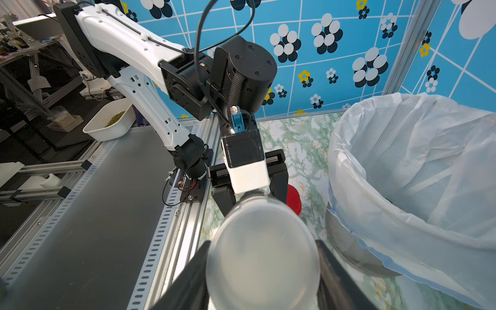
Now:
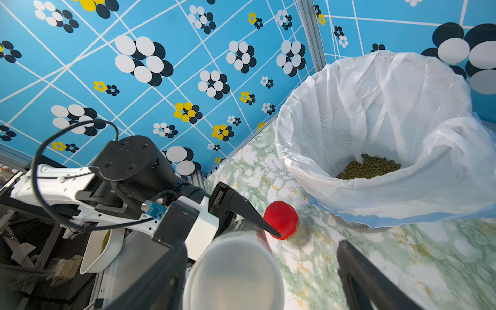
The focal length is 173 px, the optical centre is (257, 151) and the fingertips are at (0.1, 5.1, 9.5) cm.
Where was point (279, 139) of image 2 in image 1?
[340, 132]
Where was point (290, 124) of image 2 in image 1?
[355, 125]
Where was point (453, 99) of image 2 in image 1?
out of view
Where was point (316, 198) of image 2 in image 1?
[339, 206]
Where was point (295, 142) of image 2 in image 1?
[350, 144]
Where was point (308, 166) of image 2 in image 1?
[360, 173]
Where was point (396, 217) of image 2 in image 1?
[412, 272]
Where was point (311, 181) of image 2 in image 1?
[357, 188]
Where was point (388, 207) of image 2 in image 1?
[407, 259]
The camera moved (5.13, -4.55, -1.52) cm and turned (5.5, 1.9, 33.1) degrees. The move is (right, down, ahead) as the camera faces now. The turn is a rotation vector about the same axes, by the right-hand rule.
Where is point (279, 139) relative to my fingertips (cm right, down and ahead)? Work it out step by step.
Match in image 1: (340, 132)
Lens distortion: small
Corrected for the turn = (340, 132) rotated by (-5.5, -1.9, -33.1) degrees = (314, 109)
Parallax in x = 314 - 279 = 35 px
Pixels from centre = 314 - 257 = 57 px
Depth = (focal length * move right - pixels from centre * move ahead) / parallax = (173 * 5.13 - 57 * (-1.52)) / 35 = (887.49 - (-86.64)) / 35 = 974.13 / 35 = 27.8 cm
Right of the camera = (x - centre x) * depth / focal length = (279 - 257) * 27.8 / 173 = 3.5 cm
Down from the camera = (y - centre y) * depth / focal length = (139 - 151) * 27.8 / 173 = -1.9 cm
From the fingertips = (right, down, depth) - fingertips = (3.5, -1.9, 27.8) - (0.1, 5.1, 9.5) = (3.4, -7.0, 18.3) cm
If I closed now, would that point be between the fingertips? no
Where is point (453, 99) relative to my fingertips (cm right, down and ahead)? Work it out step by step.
Match in image 1: out of view, so can't triangulate
Depth by eye ≈ 19.8 cm
Right of the camera ≈ 22.5 cm
Down from the camera ≈ -5.6 cm
From the fingertips = (right, down, depth) - fingertips = (22.5, -5.6, 19.8) - (0.1, 5.1, 9.5) = (22.4, -10.7, 10.3) cm
If I closed now, would that point be between the fingertips? no
